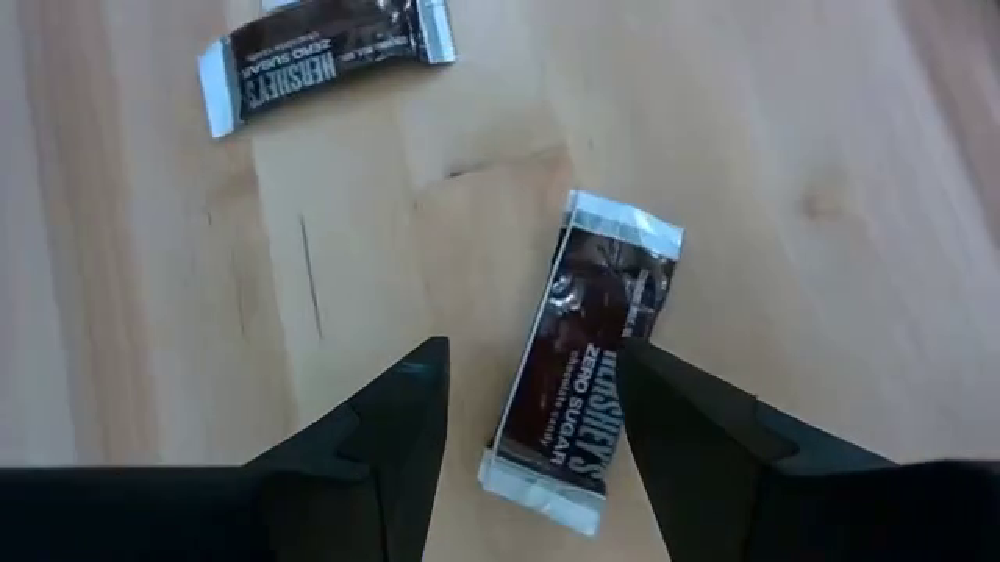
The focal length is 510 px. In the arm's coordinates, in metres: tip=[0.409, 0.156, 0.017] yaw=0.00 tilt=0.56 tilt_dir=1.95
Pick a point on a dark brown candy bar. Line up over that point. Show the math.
Dark brown candy bar: at (547, 459)
Going straight down, the gripper lands at: (554, 363)
Gap right in the picture ≈ -0.002 m
Gap up in the picture ≈ -0.022 m
Picture right, in the arm's axes = (cos(yaw), sin(yaw)) = (cos(0.00), sin(0.00)) = (1.000, 0.000)
Picture up, in the arm's axes = (-sin(yaw), cos(yaw)) = (0.000, 1.000)
Move = gap right × picture right + gap up × picture up = -0.002 × (1.000, 0.000) + (-0.022) × (0.000, 1.000) = (-0.002, -0.022) m
Target = tip + move = (0.409, 0.156) + (-0.002, -0.022) = (0.407, 0.134) m
Distance to move = √((-0.002)² + (-0.022)²) = 0.022 m
Lined up before moving (within 0.02 m)? 0.022 ≥ 0.02, so no
